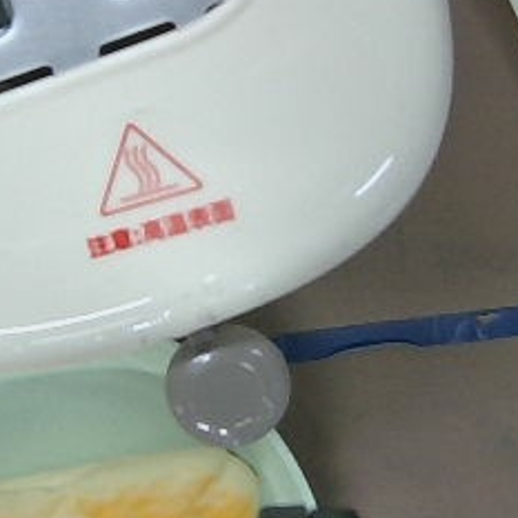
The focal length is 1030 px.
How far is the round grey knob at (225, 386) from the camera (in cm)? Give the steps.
Actual span ≈ 2.3 cm
Endpoints: (170, 405), (286, 367)
Span in pixels = √((286 - 170)² + (405 - 367)²) = 122 px
Depth = focal length · actual span / span in pixels = 1030 · 2.3 / 122 = 19.4 cm
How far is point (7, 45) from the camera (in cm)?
16.9
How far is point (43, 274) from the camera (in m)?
0.17
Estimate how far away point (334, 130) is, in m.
0.17
